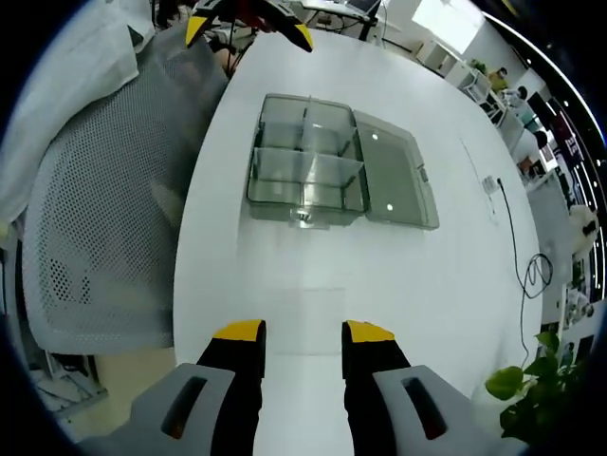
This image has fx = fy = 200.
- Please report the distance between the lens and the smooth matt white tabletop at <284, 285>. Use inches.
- about 7.9 inches
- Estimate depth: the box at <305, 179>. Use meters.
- about 0.232 meters
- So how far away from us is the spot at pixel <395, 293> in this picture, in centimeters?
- about 21.9 centimeters
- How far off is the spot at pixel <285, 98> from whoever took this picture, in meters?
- about 0.221 meters
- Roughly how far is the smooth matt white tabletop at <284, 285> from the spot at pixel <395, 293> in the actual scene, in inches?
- about 5.3 inches
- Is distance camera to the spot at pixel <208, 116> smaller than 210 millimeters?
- no
